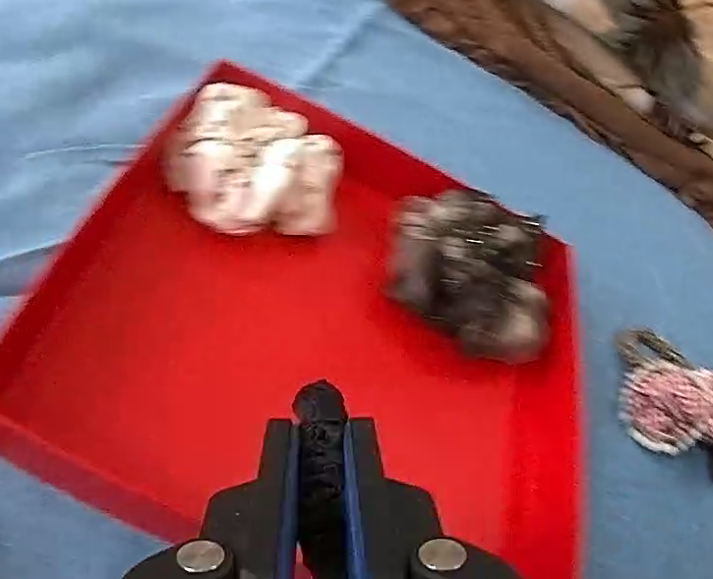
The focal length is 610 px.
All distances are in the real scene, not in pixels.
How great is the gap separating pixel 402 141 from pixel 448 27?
0.218 metres

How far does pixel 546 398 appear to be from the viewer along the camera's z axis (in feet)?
0.983

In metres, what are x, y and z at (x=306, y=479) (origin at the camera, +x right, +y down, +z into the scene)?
(-0.009, 0.036, 0.110)

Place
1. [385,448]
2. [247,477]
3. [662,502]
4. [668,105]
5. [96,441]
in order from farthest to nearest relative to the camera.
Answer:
[668,105] → [662,502] → [385,448] → [247,477] → [96,441]

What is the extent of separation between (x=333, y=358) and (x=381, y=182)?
12.5 centimetres

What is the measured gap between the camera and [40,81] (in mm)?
289

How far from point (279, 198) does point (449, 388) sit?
12.2 centimetres

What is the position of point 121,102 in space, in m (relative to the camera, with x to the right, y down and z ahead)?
(-0.130, -0.104, 0.308)

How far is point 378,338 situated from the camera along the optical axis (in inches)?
11.37

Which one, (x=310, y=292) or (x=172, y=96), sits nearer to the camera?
(x=310, y=292)

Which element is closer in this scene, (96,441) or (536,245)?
(96,441)

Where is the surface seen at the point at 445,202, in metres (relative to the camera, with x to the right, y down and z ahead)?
(0.048, -0.047, 0.319)

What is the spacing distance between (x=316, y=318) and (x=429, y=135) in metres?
0.209

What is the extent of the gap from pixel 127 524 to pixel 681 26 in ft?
1.892

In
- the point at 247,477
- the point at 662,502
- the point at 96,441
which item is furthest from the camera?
the point at 662,502

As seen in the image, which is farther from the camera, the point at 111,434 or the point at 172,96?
the point at 172,96

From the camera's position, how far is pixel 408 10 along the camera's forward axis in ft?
1.764

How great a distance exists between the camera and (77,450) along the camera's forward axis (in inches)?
7.55

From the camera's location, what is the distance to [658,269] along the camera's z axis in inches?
18.42

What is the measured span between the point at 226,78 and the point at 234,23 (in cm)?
12.6

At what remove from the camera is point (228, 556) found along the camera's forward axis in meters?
0.078

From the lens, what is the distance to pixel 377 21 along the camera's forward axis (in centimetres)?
50.5

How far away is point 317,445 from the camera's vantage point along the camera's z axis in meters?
0.115
